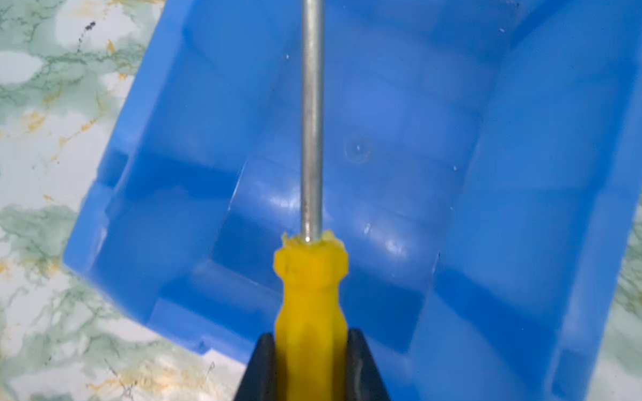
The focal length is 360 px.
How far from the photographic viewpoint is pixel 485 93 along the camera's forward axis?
212 mm

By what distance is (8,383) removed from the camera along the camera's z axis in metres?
0.231

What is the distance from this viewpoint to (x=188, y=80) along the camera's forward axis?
12.4cm

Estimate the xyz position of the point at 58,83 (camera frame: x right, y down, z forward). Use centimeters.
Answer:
(-17.9, -7.5, 22.6)

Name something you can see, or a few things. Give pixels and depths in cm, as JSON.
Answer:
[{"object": "screwdriver", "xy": [308, 296], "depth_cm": 8.6}, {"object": "blue bin", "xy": [595, 113], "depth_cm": 12.0}]

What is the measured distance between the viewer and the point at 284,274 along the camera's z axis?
3.44 inches

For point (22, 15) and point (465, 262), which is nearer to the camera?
point (465, 262)

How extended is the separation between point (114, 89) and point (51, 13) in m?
0.074

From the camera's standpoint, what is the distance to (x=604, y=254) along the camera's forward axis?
0.351ft

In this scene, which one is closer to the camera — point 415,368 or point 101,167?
point 101,167

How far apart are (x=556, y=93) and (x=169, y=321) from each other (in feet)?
0.610

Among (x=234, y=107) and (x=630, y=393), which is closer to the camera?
(x=234, y=107)

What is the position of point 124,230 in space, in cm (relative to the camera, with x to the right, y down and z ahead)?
(-6.7, 0.9, 12.1)

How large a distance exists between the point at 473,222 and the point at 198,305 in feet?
0.449

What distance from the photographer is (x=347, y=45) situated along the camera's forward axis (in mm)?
215

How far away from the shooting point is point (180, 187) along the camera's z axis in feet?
0.490

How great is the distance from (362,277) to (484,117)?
11.2 cm

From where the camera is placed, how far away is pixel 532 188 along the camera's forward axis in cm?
14.3
